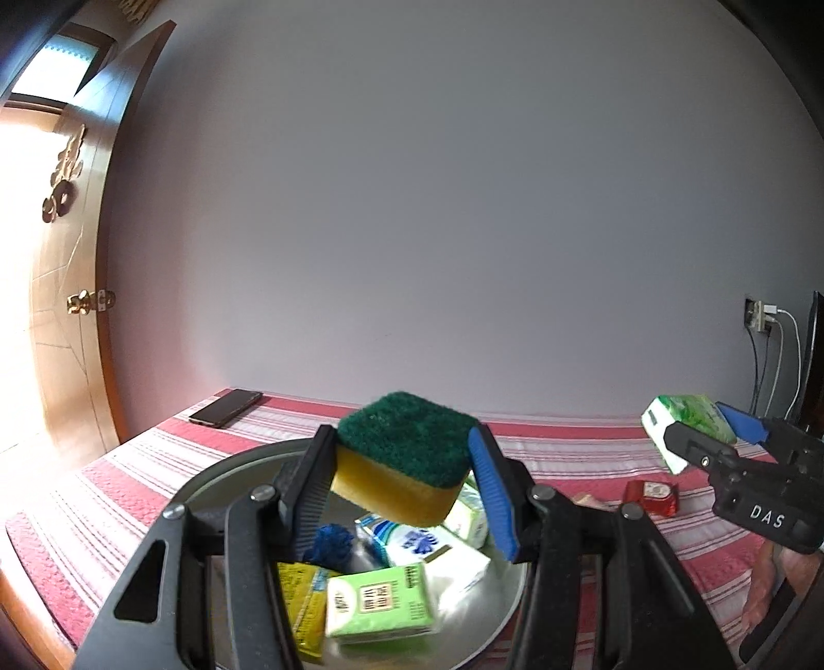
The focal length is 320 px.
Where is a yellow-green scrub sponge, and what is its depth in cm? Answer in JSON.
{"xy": [405, 464], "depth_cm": 10.3}
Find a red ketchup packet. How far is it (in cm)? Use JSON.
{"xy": [656, 496], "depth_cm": 23.6}
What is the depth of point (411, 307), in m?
0.536
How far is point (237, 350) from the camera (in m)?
0.598
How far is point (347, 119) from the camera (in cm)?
47.4
